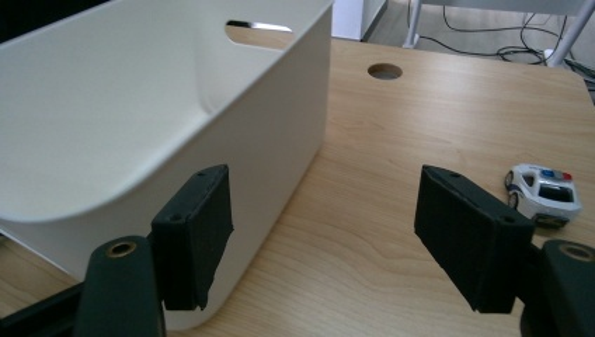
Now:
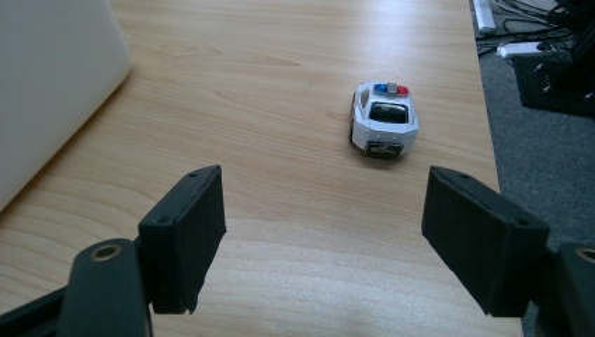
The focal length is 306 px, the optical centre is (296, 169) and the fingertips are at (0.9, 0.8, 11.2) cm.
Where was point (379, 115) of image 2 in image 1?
[548, 194]
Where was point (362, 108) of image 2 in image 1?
[529, 187]
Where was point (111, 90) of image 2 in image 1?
[314, 153]
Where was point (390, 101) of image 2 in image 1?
[556, 184]
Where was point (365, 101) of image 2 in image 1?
[531, 181]
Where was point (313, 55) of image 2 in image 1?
[460, 135]
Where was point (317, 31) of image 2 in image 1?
[458, 115]
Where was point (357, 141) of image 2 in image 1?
[524, 211]
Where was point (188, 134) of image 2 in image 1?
[376, 191]
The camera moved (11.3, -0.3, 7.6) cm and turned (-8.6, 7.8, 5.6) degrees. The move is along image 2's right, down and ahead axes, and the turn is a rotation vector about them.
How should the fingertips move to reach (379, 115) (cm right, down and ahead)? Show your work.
Same point in image 1: (548, 194)
Lens distortion: small
With the camera's turn undone = (548, 194) rotated by (8.6, -7.8, -5.6) degrees = (485, 127)
Parallax in x = 485 - 379 = 106 px
Pixels from centre = 485 - 296 = 189 px
Depth = (focal length · move right - pixels from centre · move ahead) / parallax = (306 · 11.3 - 189 · 7.6) / 106 = (3457.8 - 1436.4) / 106 = 2021.4 / 106 = 19.1 cm
Right of the camera = (x - centre x) · depth / focal length = (379 - 296) · 19.1 / 306 = 5.2 cm
Down from the camera = (y - centre y) · depth / focal length = (115 - 169) · 19.1 / 306 = -3.4 cm
From the fingertips = (right, down, depth) - fingertips = (5.2, -3.4, 19.1) - (0.9, 0.8, 11.2) = (4.3, -4.2, 7.9) cm
Is that point where the fingertips would close? no
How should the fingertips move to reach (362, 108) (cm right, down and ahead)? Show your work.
Same point in image 1: (529, 187)
Lens distortion: small
With the camera's turn undone = (529, 187) rotated by (8.6, -7.8, -5.6) degrees = (469, 122)
Parallax in x = 469 - 362 = 107 px
Pixels from centre = 469 - 296 = 173 px
Depth = (focal length · move right - pixels from centre · move ahead) / parallax = (306 · 11.3 - 173 · 7.6) / 107 = (3457.8 - 1314.8) / 107 = 2143 / 107 = 20.0 cm
Right of the camera = (x - centre x) · depth / focal length = (362 - 296) · 20.0 / 306 = 4.3 cm
Down from the camera = (y - centre y) · depth / focal length = (108 - 169) · 20.0 / 306 = -4.0 cm
From the fingertips = (right, down, depth) - fingertips = (4.3, -4.0, 20.0) - (0.9, 0.8, 11.2) = (3.4, -4.8, 8.8) cm
Is that point where the fingertips would close? no
